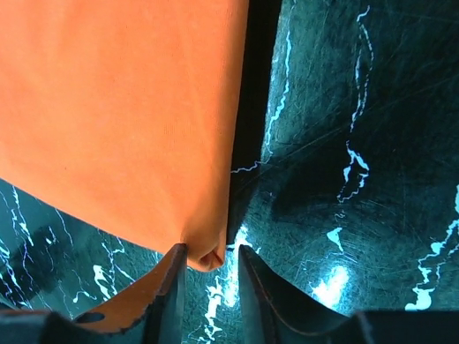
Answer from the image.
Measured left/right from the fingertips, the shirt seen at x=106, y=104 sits 1.7 inches left.
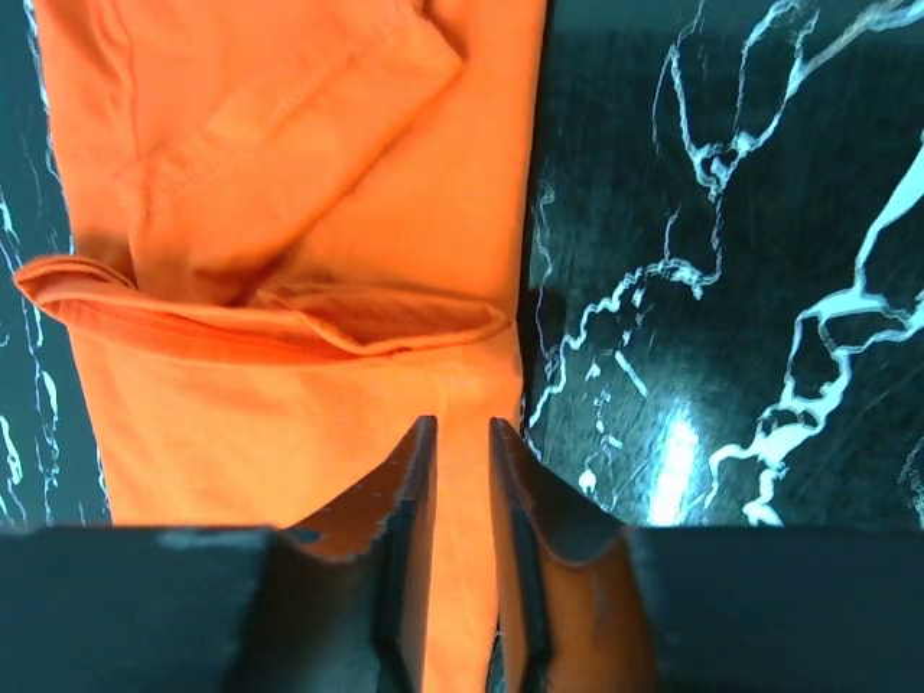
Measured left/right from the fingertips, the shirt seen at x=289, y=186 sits 2.4 inches left.
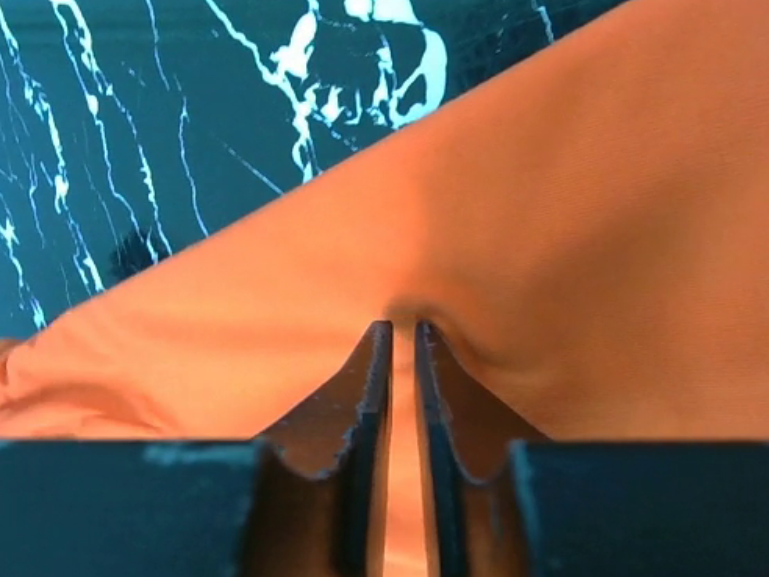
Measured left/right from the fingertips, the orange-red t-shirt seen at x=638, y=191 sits 1.6 inches right.
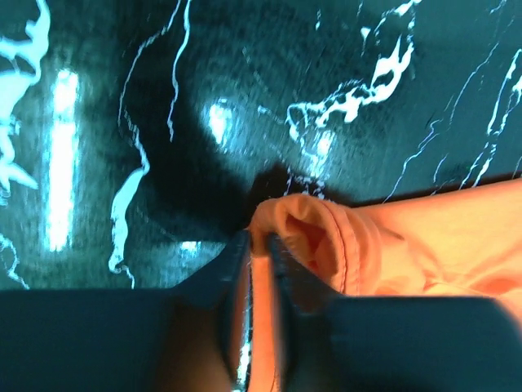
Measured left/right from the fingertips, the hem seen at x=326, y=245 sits 1.2 inches right.
